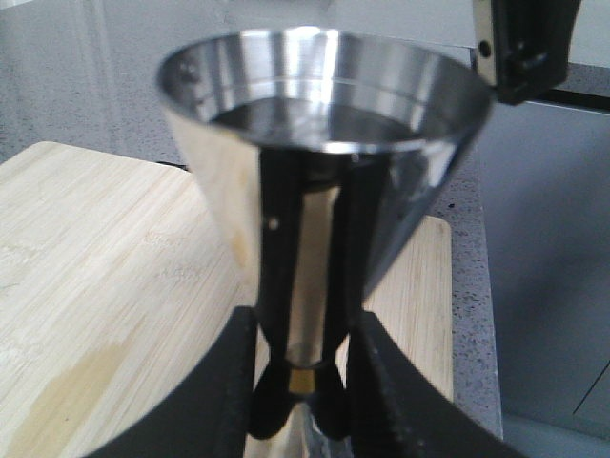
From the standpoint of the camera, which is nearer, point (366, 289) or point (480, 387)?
point (366, 289)

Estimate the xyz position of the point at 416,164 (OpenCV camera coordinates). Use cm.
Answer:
(1.9, -0.8, 8.0)

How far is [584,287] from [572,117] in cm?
29.8

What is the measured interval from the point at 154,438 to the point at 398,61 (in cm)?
10.2

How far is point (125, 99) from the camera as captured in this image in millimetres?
434

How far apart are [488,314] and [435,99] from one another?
16.2 cm

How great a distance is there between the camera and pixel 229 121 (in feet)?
0.377

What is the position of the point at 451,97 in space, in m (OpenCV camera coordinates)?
(0.036, -0.028, 0.117)

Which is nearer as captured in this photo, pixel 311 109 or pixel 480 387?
pixel 311 109

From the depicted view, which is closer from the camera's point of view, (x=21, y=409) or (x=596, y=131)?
(x=21, y=409)

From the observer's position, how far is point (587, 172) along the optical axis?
26.08 inches

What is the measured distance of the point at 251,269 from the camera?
0.091 meters

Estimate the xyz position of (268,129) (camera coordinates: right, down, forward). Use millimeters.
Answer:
(-10, -21, 122)

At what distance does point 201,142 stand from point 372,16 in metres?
0.751

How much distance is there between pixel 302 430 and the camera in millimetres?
109

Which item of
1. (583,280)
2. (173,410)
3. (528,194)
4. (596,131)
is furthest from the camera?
(583,280)

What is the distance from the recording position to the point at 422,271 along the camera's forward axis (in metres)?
0.240

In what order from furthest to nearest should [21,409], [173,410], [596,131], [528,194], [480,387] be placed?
1. [528,194]
2. [596,131]
3. [480,387]
4. [21,409]
5. [173,410]

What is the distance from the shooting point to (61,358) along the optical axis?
0.186 metres

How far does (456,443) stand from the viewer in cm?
6.3

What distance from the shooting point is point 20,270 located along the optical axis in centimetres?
22.3

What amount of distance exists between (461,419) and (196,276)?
17.5 cm

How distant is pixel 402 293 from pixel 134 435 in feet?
0.583
